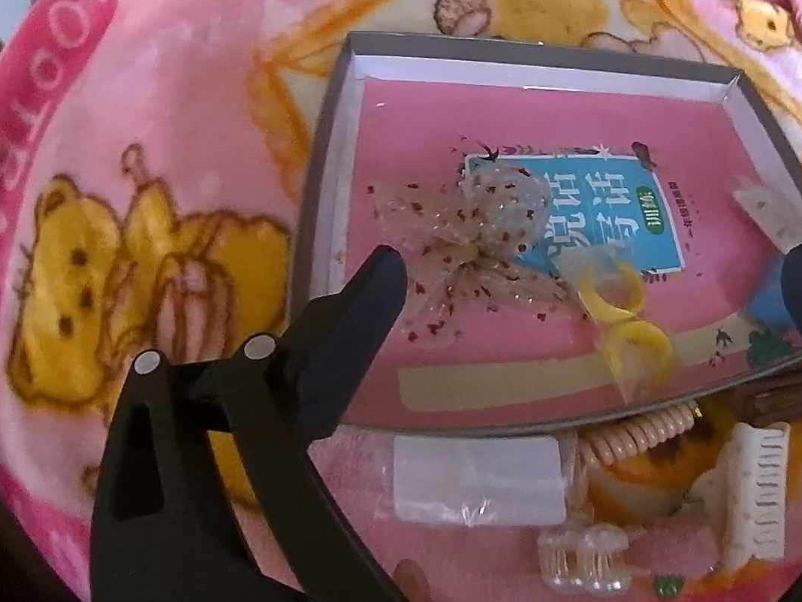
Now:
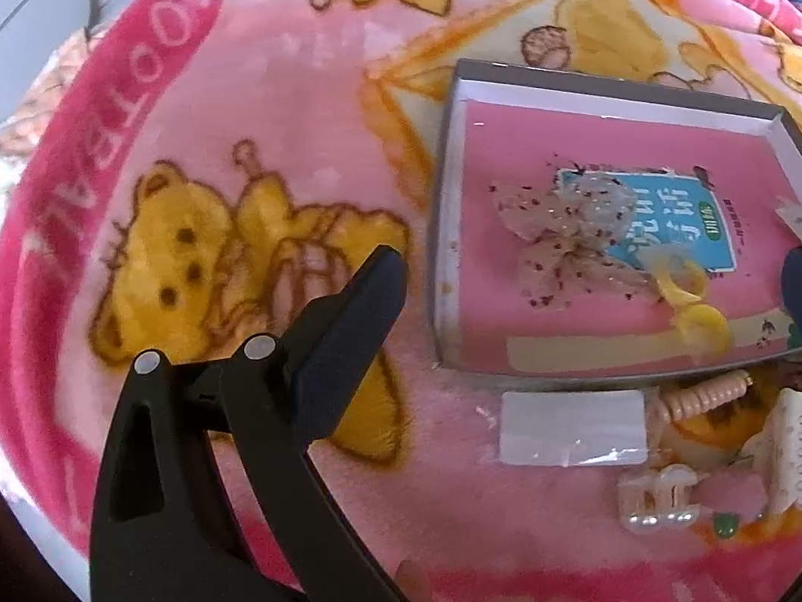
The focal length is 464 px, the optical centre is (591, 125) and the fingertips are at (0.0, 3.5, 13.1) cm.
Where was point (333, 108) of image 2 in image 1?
[220, 100]
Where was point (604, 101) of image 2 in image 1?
[525, 70]
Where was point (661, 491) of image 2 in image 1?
[584, 556]
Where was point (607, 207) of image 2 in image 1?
[513, 205]
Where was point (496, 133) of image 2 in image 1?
[396, 115]
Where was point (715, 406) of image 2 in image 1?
[655, 444]
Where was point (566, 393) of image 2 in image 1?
[467, 440]
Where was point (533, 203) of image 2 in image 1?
[414, 207]
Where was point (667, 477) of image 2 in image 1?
[590, 541]
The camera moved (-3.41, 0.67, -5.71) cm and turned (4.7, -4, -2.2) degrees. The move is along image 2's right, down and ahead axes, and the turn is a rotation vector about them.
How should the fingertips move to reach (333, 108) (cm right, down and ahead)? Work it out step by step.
In image 1: (220, 100)
Lens distortion: too large to triangulate
Estimated depth ≈ 30.5 cm
Right of the camera ≈ -19.1 cm
Down from the camera ≈ -1.2 cm
From the fingertips = (right, down, depth) - fingertips = (-19.1, -1.2, 30.5) - (0.0, 3.5, 13.1) = (-19.1, -4.7, 17.4) cm
Between the fingers? no
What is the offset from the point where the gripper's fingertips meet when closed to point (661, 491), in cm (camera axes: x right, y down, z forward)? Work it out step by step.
In image 1: (584, 556)
Lens distortion: too large to triangulate
Estimated depth ≈ 16.3 cm
Right of the camera ≈ 3.2 cm
Down from the camera ≈ 16.9 cm
From the fingertips = (right, down, depth) - fingertips = (3.2, 16.9, 16.3) - (0.0, 3.5, 13.1) = (3.2, 13.4, 3.2) cm
Between the fingers? no
